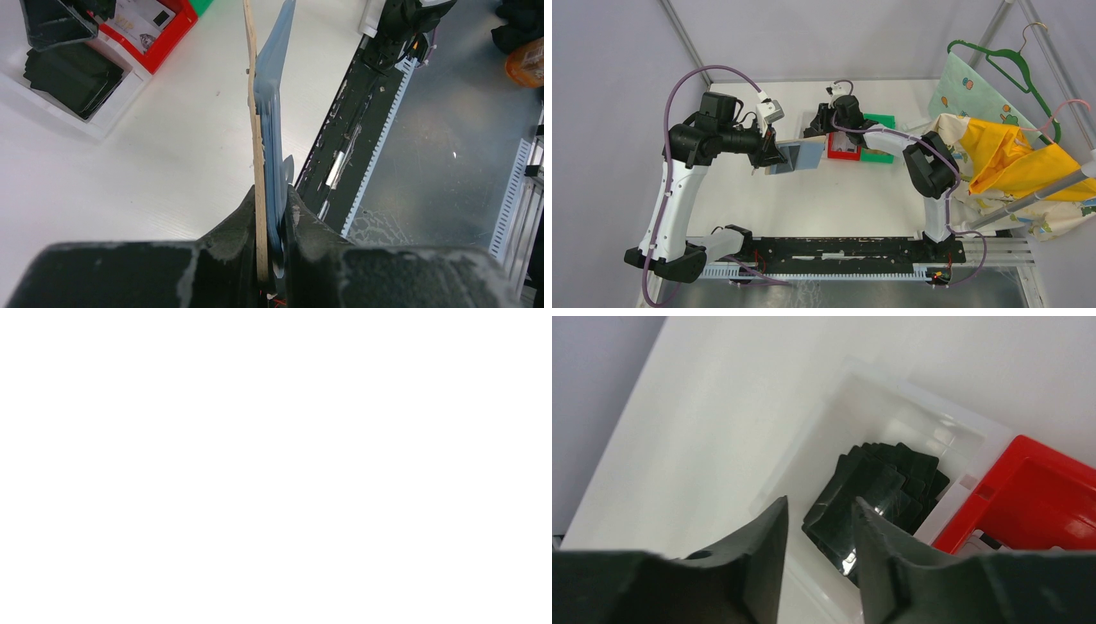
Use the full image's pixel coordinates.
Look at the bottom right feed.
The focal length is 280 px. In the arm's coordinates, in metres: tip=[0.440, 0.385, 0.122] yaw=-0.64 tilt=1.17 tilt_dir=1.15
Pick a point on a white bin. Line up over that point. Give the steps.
White bin: pixel (885, 412)
Going straight down, the gripper lands at: (879, 515)
Gap right in the image ≈ 0.012 m
Gap up in the image ≈ 0.093 m
Image right, in the arm's axes = (cos(yaw), sin(yaw)) = (cos(-0.64), sin(-0.64)) = (0.802, -0.597)
Image up, in the arm's axes = (-sin(yaw), cos(yaw)) = (0.597, 0.802)
Move = gap right × image right + gap up × image up = 0.012 × (0.802, -0.597) + 0.093 × (0.597, 0.802) = (0.065, 0.067) m
New position = tip + move = (0.440, 0.385) + (0.065, 0.067) = (0.505, 0.452) m
Distance to move = √(0.065² + 0.067²) = 0.093 m
Lined up to begin with (within 0.02 m)? 0.093 ≥ 0.02, so no
